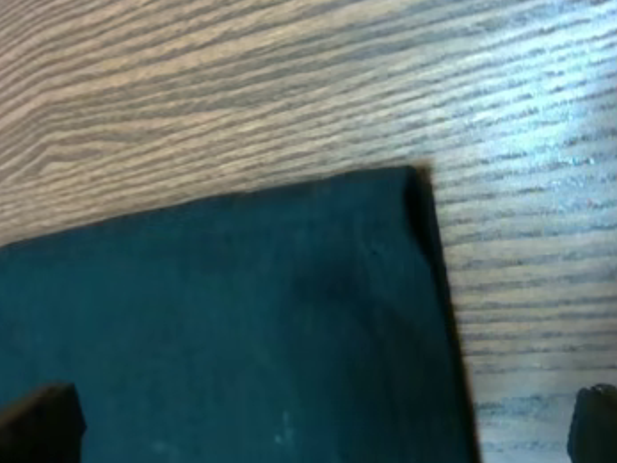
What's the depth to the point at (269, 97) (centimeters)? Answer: 15.2 cm
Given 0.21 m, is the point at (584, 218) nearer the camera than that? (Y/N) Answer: Y
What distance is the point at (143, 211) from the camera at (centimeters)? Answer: 18.3 cm
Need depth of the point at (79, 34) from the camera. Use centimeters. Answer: 18.5 cm
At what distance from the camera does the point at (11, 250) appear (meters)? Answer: 0.220 m
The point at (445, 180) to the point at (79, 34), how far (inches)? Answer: 5.1 in
